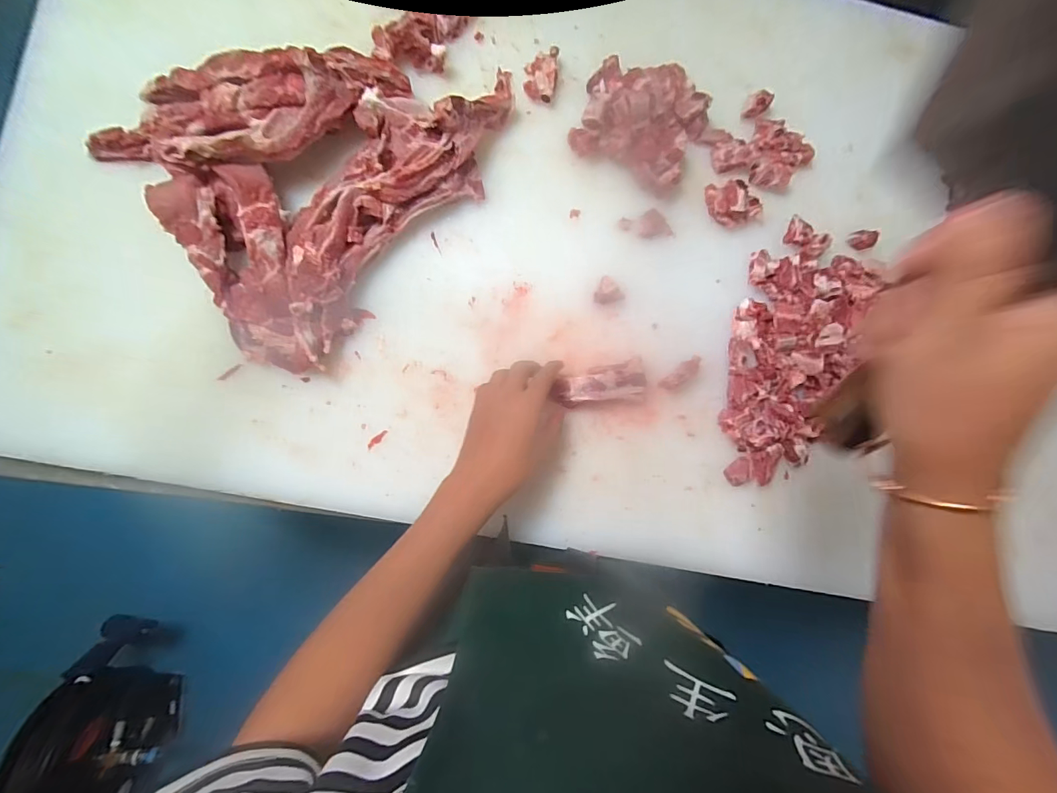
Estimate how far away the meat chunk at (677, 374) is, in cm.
55.4
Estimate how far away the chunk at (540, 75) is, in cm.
55.6
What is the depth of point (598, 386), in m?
0.527
